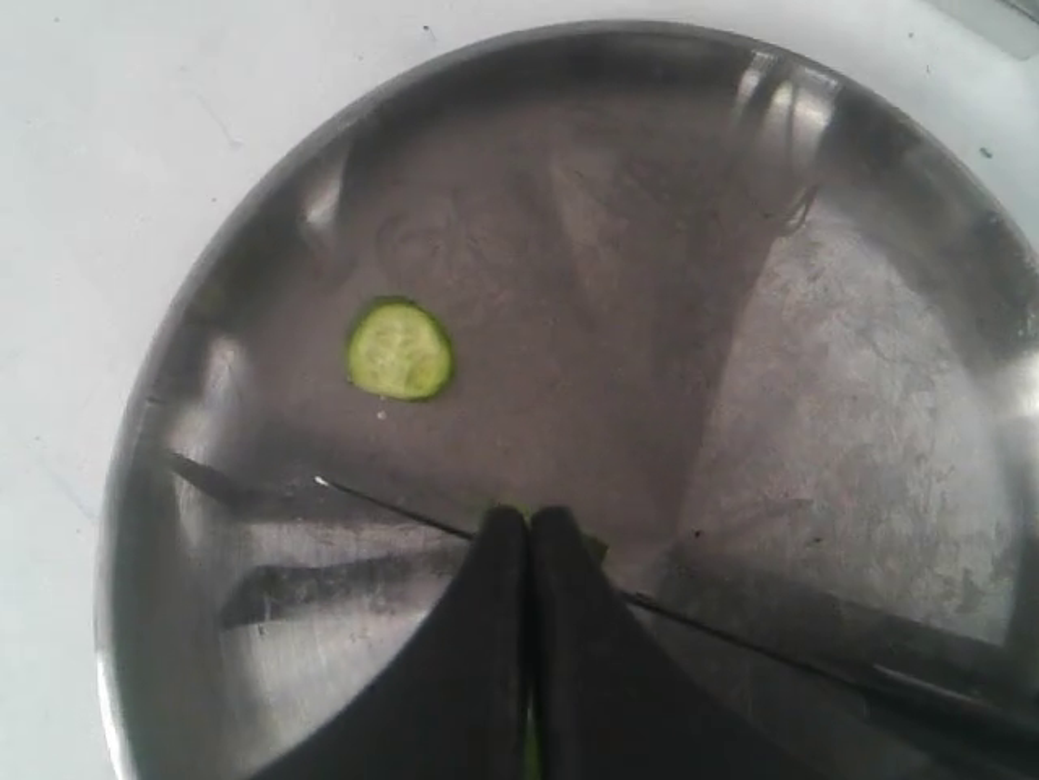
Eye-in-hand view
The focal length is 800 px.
- Check which of the plate at pixel [780, 325] and the cut round slice at pixel [401, 348] is farther from the camera.
[a] the plate [b] the cut round slice
- a
- If I'm looking through this camera, how far away is the knife at pixel [731, 636]?
[a] 10 cm [b] 3 cm [c] 5 cm [d] 21 cm
- d
- check: width of the cut round slice at pixel [401, 348] < 1 cm?
[a] Yes [b] No
- b
